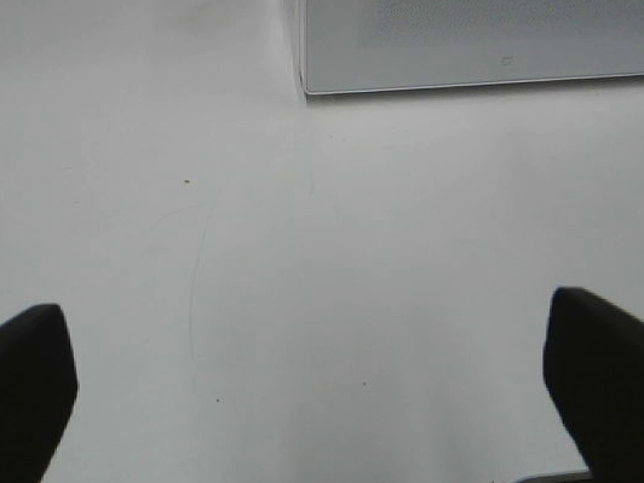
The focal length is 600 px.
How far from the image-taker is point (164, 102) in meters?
0.534

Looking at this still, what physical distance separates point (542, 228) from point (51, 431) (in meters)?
0.403

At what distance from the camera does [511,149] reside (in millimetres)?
500

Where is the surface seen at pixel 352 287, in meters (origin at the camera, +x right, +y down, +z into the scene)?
(0.021, 0.032, 0.418)

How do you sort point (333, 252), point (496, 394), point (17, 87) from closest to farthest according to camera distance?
point (496, 394) < point (333, 252) < point (17, 87)

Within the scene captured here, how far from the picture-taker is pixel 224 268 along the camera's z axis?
0.427m

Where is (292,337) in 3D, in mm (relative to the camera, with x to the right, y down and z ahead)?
(-19, 62, 395)

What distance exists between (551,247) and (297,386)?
211 millimetres

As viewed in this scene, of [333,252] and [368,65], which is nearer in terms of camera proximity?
[333,252]

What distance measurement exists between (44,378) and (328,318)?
0.300 meters

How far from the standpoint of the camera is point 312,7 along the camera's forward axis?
0.445m

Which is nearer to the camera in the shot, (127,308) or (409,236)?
(127,308)

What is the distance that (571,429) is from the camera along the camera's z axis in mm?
117

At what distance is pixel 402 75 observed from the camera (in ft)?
1.690

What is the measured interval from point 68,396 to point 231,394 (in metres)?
0.260

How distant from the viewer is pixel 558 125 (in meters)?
0.518

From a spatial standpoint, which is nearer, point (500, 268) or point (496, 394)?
point (496, 394)

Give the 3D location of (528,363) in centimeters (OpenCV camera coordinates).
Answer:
(13.0, 7.6, 38.6)

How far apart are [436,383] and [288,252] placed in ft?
0.447

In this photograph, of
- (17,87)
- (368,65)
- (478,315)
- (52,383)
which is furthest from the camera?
(17,87)

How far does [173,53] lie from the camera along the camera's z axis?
0.577 meters

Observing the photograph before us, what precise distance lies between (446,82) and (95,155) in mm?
309

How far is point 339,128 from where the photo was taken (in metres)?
0.514
